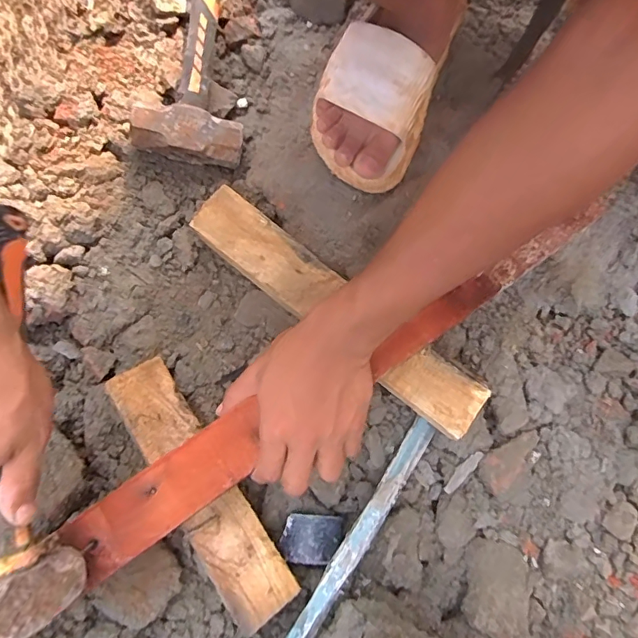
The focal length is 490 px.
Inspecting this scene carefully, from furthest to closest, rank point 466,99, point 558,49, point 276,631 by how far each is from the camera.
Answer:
point 466,99 → point 276,631 → point 558,49

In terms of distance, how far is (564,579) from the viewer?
45.6 cm

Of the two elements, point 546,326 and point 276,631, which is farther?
point 546,326

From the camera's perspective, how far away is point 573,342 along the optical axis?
508mm

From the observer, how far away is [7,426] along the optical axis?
0.288m

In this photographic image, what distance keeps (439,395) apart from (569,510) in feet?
0.569

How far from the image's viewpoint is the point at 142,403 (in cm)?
45.7

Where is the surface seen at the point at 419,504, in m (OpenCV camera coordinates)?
(0.097, 0.178, 0.473)

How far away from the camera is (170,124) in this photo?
479 mm

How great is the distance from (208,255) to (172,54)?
23.8 centimetres

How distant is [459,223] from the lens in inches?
11.57

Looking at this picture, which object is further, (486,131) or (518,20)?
(518,20)

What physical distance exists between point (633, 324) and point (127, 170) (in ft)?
1.840

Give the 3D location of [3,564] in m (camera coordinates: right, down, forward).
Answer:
(-0.192, 0.149, 0.301)

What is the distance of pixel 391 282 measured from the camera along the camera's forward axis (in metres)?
0.333

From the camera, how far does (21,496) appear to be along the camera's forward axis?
11.99 inches

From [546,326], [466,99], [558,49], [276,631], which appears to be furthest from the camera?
[466,99]

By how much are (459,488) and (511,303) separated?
19.3 centimetres

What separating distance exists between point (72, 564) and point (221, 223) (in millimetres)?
307

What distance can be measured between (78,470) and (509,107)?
0.444m

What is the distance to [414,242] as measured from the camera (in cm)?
31.6

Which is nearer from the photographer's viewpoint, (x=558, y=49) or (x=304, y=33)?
(x=558, y=49)

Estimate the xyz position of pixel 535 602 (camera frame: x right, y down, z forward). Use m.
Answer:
(0.199, 0.259, 0.453)
